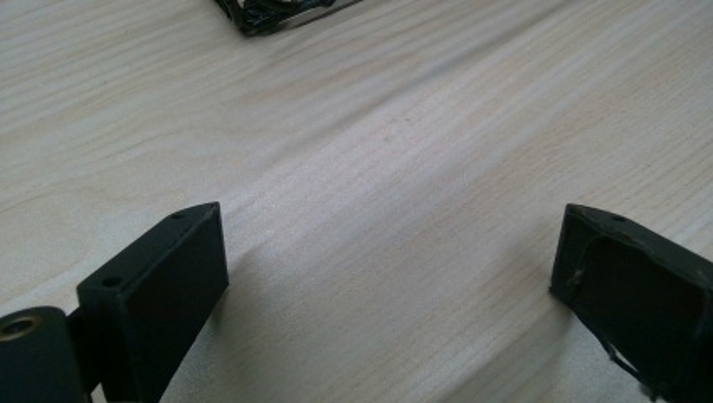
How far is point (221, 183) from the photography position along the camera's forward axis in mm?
115

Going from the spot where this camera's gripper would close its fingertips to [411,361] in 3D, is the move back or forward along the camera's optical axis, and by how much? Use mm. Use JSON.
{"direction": "back", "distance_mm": 22}

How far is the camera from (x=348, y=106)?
128 millimetres

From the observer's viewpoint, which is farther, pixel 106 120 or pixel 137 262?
pixel 106 120

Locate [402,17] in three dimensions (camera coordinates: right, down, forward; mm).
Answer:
(19, -76, 149)

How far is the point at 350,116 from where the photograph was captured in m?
0.126

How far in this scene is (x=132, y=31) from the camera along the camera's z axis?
0.484ft

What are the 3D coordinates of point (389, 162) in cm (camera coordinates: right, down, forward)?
(1.0, -1.3, 11.8)

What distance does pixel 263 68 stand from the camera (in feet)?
0.450

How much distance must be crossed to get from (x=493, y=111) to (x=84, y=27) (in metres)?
0.166

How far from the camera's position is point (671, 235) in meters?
0.106

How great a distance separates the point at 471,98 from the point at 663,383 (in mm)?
97

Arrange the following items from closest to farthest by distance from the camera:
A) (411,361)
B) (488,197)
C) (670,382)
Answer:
(670,382) → (411,361) → (488,197)

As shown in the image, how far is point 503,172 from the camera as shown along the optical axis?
0.379 feet

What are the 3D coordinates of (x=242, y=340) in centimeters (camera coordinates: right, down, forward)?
(-2.9, 3.6, 9.4)

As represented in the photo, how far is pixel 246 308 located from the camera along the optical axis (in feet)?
0.320

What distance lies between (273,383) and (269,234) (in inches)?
1.57

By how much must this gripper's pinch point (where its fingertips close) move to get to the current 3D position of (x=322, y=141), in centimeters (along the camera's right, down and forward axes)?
(-2.1, -2.7, 0.8)

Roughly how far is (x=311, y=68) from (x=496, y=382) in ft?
0.386

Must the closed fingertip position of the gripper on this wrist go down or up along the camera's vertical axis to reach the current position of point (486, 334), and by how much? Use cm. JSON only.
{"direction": "down", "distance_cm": 2.7}

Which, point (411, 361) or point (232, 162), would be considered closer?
point (411, 361)

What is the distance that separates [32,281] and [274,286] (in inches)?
2.69

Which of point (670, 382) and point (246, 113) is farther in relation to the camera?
point (246, 113)

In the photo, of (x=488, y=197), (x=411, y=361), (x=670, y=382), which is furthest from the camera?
(x=488, y=197)

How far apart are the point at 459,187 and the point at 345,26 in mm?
83

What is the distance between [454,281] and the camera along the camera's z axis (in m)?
0.100

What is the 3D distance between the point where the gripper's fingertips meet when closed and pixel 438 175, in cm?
2.3
